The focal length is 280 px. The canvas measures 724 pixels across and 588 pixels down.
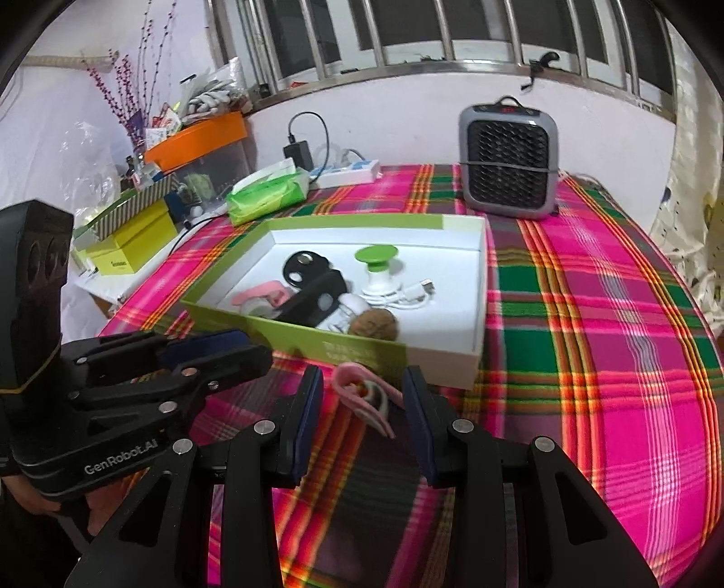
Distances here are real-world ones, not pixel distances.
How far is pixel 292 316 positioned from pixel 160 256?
0.441 m

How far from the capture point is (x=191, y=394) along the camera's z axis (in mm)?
96

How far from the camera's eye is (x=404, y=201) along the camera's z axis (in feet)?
1.187

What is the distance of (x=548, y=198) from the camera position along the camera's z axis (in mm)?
239

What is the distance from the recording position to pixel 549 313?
17.2cm

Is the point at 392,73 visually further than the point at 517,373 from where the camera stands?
Yes

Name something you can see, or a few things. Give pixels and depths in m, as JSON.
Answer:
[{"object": "walnut", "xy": [376, 324], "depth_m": 0.164}, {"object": "orange-lidded bin", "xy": [199, 136], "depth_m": 0.446}, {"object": "green tissue pack", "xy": [267, 192], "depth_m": 0.413}, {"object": "green box", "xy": [290, 337], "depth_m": 0.172}, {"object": "grey fan heater", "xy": [509, 158], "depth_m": 0.240}]

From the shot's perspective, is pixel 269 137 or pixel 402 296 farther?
pixel 269 137

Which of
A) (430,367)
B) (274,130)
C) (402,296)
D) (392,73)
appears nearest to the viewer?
(430,367)

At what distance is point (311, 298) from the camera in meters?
0.195

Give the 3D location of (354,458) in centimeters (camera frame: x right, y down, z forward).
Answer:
(-0.3, 8.2, 13.1)

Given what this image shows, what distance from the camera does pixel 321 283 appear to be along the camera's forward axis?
201 millimetres

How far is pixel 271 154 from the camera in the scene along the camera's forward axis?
0.627 meters

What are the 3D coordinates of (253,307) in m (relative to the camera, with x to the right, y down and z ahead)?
(-0.078, 0.003, 0.194)

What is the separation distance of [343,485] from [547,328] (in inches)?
6.51

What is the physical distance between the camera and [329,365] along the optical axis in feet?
0.585

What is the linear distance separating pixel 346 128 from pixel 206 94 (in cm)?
34.5

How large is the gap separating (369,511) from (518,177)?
1.053 feet
